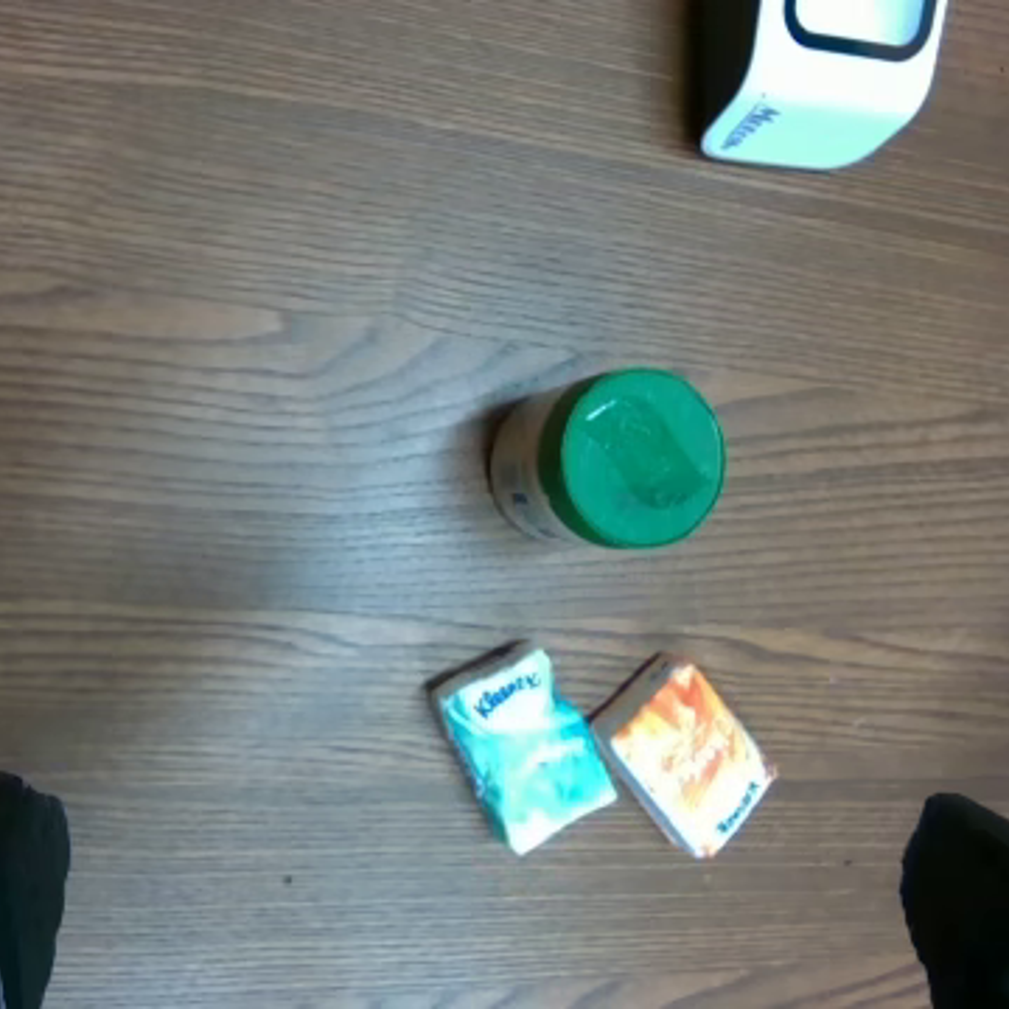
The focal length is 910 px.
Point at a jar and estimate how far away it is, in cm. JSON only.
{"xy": [612, 447], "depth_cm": 32.2}
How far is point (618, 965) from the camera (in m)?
0.42
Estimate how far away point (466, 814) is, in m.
0.40
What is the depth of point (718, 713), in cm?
40.1
